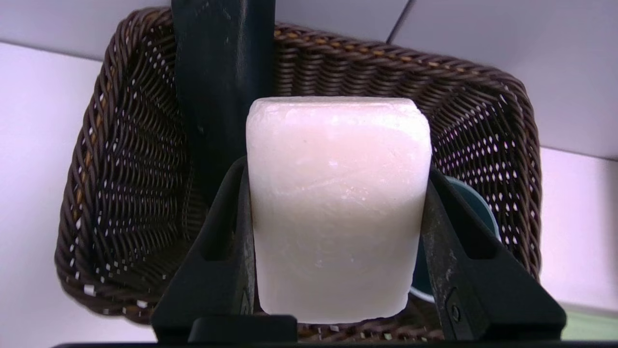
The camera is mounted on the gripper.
Question: Order the white soap-like block near (337, 208) and the surface at (586, 154) by distance to the camera: which is closest?
Answer: white soap-like block near (337, 208)

Question: Of the two, the surface at (145, 203) and the surface at (100, 136), which one is farther back?
Answer: surface at (145, 203)

Question: what is distance of the surface at (340, 195) to the camera
Use centimetres. Leave out the unit.
Answer: 10.7

Question: How far is the surface at (22, 297) from where the picture was taken? Use centimetres. Leave out the unit.
Answer: 25.6

Question: What distance is the surface at (37, 155) from the camera at? Use centimetres. Leave out the unit.
Answer: 28.4

Question: Tell me the distance between the white soap-like block near (337, 208) and the surface at (185, 249). Use centimetres. Leave out the unit.
Answer: 19.2

Question: So how far away from us is the surface at (185, 249) in this picture? Use centimetres. Leave out the unit.
Answer: 25.7

